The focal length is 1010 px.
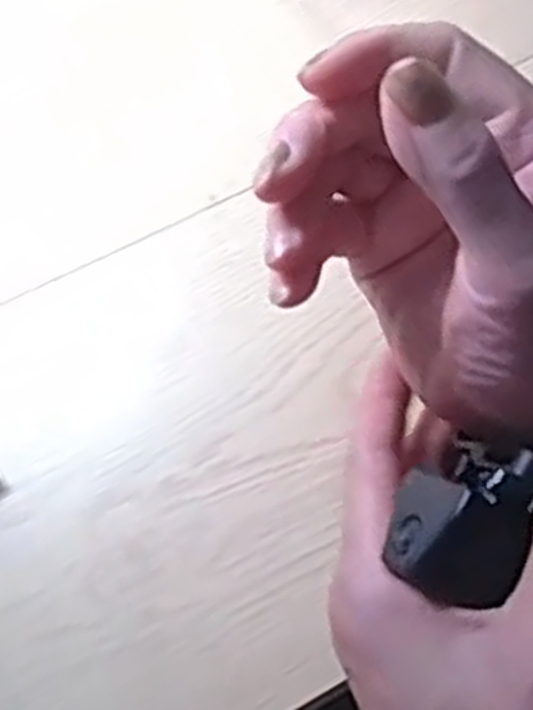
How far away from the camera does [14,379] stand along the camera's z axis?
0.429 m

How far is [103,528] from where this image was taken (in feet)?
1.321

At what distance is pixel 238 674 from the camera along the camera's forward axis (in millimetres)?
384

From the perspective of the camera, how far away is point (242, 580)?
39.8cm

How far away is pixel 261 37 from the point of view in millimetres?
494

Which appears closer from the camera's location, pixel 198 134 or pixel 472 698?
pixel 472 698

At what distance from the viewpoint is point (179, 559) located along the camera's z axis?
0.401 m

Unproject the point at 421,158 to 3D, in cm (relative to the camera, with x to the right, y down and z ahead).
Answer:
(3.9, -5.0, 25.5)

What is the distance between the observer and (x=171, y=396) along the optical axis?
42.9 centimetres

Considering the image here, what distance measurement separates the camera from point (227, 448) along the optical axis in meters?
0.420

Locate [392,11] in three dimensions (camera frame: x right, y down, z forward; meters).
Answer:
(0.065, -0.174, 0.497)

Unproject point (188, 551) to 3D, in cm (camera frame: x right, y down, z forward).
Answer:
(-3.0, 7.2, 40.3)

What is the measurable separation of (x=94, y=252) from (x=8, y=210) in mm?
45

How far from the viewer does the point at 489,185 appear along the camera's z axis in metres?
0.256

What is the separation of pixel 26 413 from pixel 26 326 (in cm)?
4.1

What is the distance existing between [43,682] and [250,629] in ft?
0.247

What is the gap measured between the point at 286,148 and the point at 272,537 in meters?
0.184

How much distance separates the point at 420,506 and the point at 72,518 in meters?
0.157
